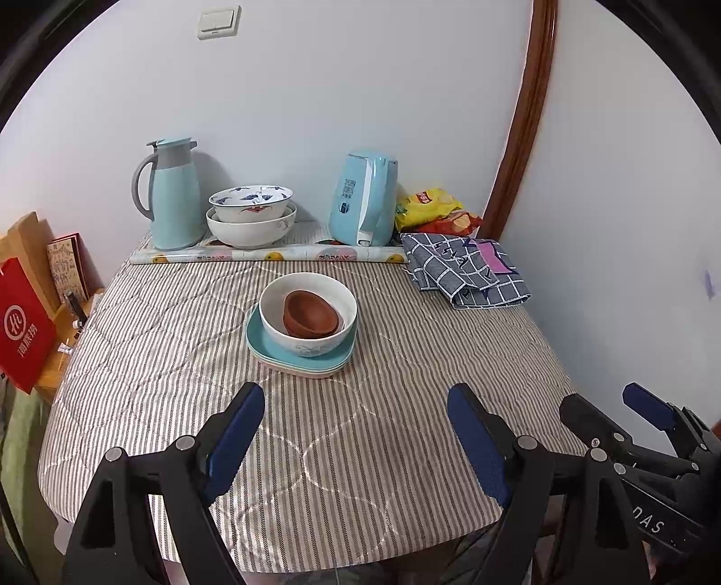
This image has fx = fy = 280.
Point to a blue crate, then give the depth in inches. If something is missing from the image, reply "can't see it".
can't see it

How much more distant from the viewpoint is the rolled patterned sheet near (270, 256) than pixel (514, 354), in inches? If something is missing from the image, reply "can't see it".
2.8 inches.

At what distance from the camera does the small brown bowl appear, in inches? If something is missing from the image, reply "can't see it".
13.9 inches.

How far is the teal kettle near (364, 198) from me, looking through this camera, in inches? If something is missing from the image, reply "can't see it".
20.2 inches.

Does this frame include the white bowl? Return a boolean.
True

